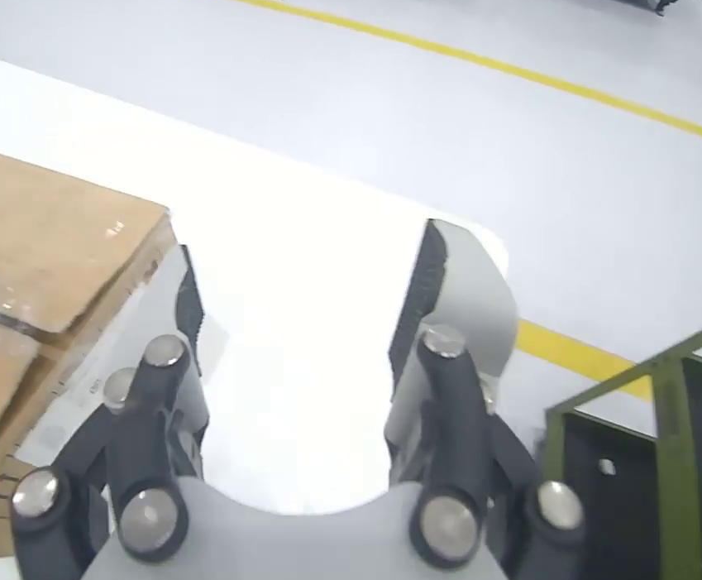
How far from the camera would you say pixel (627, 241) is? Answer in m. About 1.4 m from the camera.
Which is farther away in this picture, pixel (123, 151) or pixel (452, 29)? Pixel (452, 29) is more distant.
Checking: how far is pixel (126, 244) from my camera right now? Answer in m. The depth is 0.3 m.
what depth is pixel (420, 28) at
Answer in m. Around 2.0 m.
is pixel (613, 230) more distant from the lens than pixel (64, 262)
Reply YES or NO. YES.
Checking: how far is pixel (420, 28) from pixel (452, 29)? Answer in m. Close to 0.2 m.
